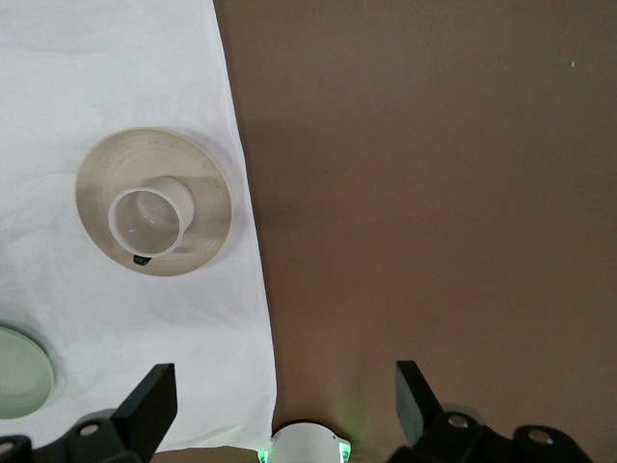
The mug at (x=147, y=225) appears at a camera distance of 56.6 cm.
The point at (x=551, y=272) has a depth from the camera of 62.4 cm.
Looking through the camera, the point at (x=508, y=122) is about 53.7 cm away.
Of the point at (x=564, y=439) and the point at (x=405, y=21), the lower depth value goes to the point at (x=564, y=439).
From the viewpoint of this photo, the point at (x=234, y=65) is 50.4 cm away.
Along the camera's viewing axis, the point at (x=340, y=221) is 58.5 cm out.
